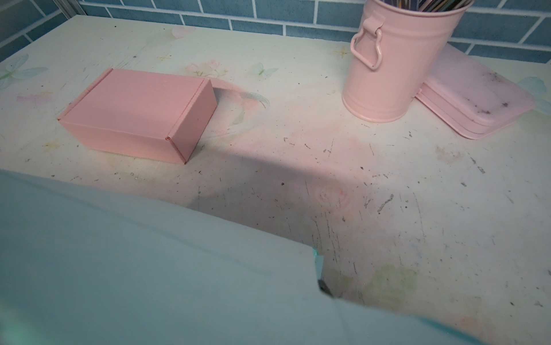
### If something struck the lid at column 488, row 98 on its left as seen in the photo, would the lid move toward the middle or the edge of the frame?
the edge

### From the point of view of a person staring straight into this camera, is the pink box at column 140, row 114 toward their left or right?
right

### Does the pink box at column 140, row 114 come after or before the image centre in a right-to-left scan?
after

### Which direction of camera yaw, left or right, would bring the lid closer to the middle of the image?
right

